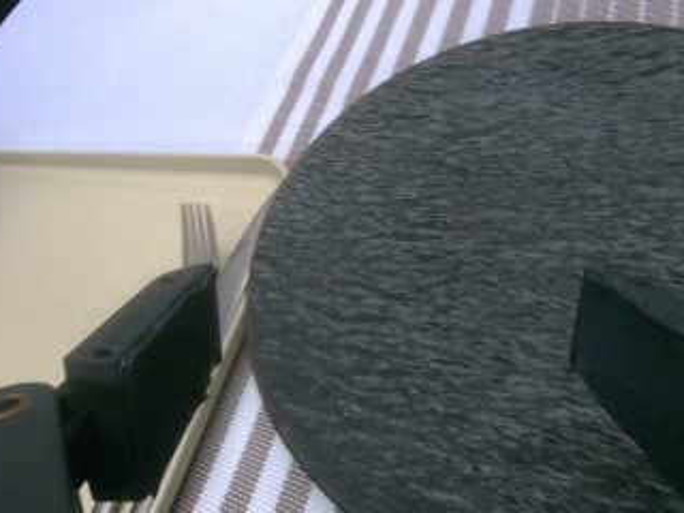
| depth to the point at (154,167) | 30.1 cm. |
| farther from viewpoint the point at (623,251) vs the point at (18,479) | The point at (623,251). |
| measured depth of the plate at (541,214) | 17.3 cm. |
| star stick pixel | No star stick visible. |
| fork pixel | (199,229) |
